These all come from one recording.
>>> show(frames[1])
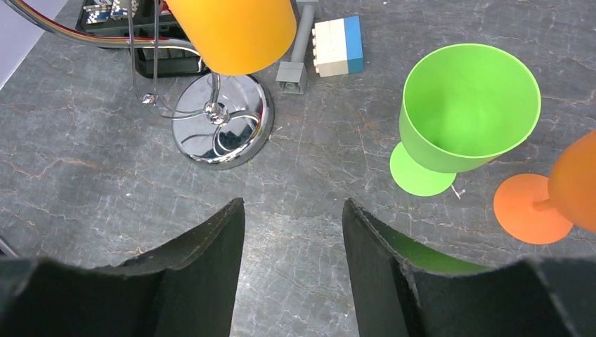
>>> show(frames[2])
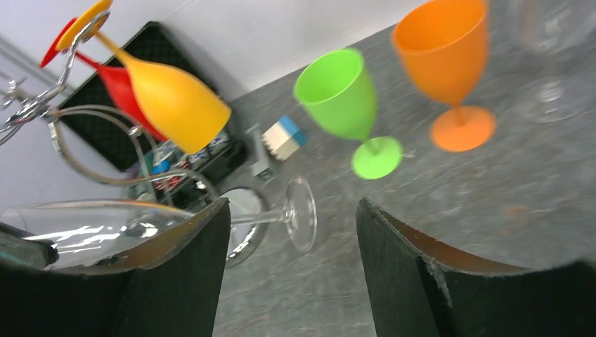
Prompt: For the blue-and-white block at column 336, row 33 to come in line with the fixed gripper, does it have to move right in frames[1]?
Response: No.

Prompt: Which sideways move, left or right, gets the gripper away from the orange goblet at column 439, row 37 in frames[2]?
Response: left

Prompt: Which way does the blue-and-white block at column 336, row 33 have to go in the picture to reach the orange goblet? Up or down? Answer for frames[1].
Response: down

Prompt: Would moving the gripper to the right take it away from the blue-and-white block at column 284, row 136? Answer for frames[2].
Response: Yes.

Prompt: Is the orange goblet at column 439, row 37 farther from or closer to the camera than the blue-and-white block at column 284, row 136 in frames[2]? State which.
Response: closer

